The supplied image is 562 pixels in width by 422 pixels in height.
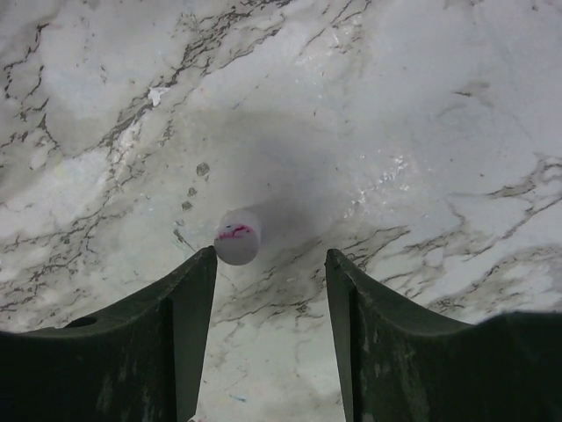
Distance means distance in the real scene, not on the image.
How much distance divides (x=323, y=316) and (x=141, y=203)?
108mm

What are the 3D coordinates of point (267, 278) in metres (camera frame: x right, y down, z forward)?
(-0.008, 0.033, 0.175)

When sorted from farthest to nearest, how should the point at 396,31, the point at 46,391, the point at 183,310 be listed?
the point at 396,31 → the point at 183,310 → the point at 46,391

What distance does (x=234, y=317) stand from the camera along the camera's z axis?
0.182 meters

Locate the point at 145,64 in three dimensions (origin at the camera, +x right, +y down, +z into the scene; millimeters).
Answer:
(-59, -63, 146)

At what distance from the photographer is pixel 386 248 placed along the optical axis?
0.170m

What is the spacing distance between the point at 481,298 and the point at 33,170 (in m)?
0.230

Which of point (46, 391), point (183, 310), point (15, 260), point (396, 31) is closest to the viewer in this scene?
point (46, 391)

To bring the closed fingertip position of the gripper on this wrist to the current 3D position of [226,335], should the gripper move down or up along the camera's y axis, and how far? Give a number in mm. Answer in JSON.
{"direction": "down", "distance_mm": 46}

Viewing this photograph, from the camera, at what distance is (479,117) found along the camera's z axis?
15.2 centimetres

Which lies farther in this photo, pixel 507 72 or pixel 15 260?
pixel 15 260

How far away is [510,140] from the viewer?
154 millimetres

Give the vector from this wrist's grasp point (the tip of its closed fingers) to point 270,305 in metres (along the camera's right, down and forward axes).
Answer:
(-0.001, 0.028, 0.031)

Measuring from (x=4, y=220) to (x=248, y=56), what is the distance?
142 mm

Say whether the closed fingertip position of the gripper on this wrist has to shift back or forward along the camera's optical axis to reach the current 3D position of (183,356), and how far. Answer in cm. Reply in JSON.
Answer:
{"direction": "back", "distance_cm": 4.5}

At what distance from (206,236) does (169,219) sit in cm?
1.9

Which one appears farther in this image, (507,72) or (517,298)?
(517,298)

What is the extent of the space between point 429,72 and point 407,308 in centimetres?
10.9

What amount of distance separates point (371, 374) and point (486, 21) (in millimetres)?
147

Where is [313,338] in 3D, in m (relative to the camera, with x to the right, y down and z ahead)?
(0.016, 0.068, 0.186)

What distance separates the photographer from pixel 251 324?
183 millimetres

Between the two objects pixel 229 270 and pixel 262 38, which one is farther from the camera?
pixel 229 270

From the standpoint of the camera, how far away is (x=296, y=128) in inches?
6.04

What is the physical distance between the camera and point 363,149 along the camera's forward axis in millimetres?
156

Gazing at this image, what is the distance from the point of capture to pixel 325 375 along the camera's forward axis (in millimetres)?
193

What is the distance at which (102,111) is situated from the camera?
0.151 m

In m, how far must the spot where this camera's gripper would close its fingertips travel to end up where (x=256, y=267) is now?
0.027
